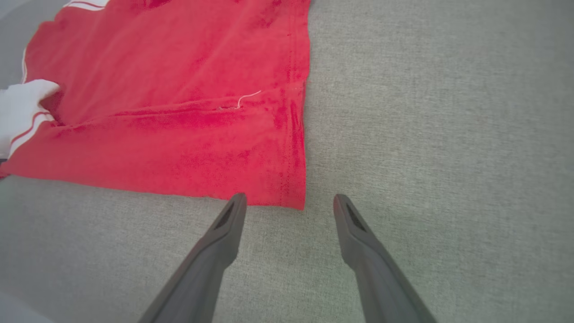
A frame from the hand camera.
Q1. Which object has the greater depth, the spot at pixel x=92, y=141 or the spot at pixel x=81, y=87?
A1. the spot at pixel x=81, y=87

Q2. Would you say the spot at pixel x=74, y=265 is behind the spot at pixel x=352, y=163, depth-wise, from the camera's view?
A2. yes

Q3. Range to the spot at pixel x=205, y=117?
A3. 184 millimetres

Q4. From where this photo was taken, how far away is the spot at pixel x=263, y=176?
A4. 166 millimetres

Q5. Can you measure the spot at pixel x=352, y=163 to the spot at pixel x=74, y=265?
A5. 276 millimetres

Q6. the depth at the spot at pixel x=319, y=174?
A6. 172 millimetres

